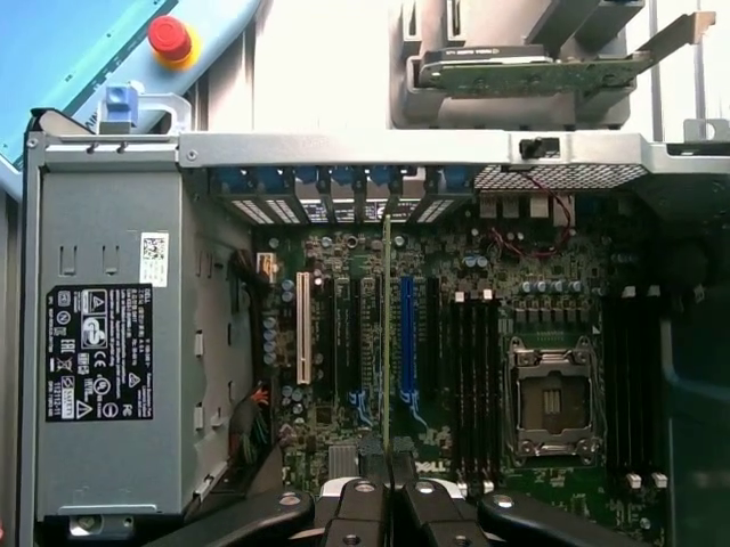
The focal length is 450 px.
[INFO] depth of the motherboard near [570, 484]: 35.7 cm.
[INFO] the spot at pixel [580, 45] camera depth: 38.6 cm.
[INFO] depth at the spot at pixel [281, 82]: 38.5 cm.
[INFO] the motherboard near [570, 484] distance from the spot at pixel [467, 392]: 11.3 cm.
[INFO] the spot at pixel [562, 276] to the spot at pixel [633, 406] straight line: 11.9 cm.
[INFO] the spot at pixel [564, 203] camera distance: 33.8 cm.
